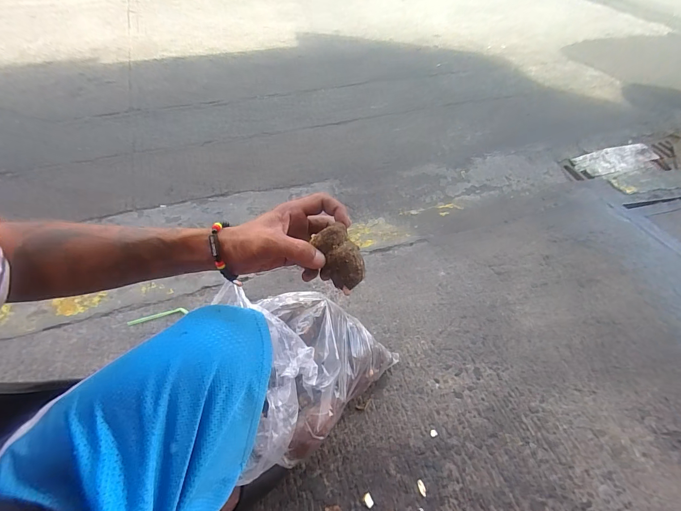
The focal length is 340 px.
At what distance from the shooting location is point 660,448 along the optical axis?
2.277 feet

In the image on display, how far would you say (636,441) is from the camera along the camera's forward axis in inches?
27.55

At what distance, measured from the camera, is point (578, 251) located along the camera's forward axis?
1.059 metres

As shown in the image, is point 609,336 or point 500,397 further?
point 609,336

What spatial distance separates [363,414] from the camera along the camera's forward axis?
2.343 ft

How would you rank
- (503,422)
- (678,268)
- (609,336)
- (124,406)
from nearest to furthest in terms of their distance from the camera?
1. (124,406)
2. (503,422)
3. (609,336)
4. (678,268)

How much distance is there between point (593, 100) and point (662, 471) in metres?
2.225

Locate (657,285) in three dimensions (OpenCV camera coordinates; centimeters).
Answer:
(91.5, 8.7, 97.5)

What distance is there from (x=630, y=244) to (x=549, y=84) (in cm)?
164.3

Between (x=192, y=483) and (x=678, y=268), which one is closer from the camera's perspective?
(x=192, y=483)

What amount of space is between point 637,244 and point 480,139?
3.008ft

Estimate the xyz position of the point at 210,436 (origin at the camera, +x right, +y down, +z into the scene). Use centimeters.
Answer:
(-12.5, 17.4, 32.7)

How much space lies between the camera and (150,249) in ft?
1.059

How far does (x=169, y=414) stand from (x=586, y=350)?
0.926 m

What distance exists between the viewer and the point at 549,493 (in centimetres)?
63.1

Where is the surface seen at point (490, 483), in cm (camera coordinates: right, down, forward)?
(28.5, 43.1, 64.1)

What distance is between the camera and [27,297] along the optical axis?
1.063 feet

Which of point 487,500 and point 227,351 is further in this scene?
point 487,500

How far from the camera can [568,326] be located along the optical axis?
87.4cm

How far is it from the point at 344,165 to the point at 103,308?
1165 millimetres

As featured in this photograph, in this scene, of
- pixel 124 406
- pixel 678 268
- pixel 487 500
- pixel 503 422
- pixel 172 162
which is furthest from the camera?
pixel 172 162

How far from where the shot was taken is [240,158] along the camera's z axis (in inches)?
65.49

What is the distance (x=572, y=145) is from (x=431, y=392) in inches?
66.50
